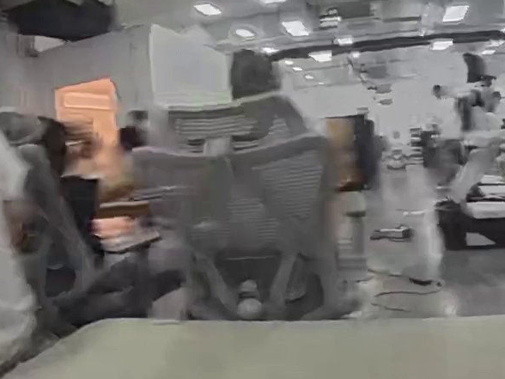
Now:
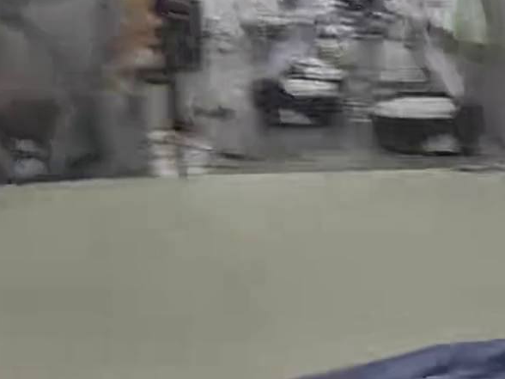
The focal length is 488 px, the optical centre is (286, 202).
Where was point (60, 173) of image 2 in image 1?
[279, 313]
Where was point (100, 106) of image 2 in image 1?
[319, 256]
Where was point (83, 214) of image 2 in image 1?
[315, 359]
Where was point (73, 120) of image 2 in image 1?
[293, 267]
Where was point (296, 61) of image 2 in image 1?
[477, 182]
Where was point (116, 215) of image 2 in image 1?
[347, 362]
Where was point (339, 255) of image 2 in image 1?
out of view
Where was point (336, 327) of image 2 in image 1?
out of view
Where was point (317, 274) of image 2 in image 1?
out of view
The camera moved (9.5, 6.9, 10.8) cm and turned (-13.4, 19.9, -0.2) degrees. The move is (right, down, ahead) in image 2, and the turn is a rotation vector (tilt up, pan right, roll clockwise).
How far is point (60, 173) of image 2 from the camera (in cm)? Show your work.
Match in image 1: (279, 313)
Lens distortion: too large to triangulate
Estimated depth ≈ 110.1 cm
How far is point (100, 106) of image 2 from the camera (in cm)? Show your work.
Match in image 1: (319, 256)
Lens distortion: too large to triangulate
Estimated depth ≈ 112.5 cm
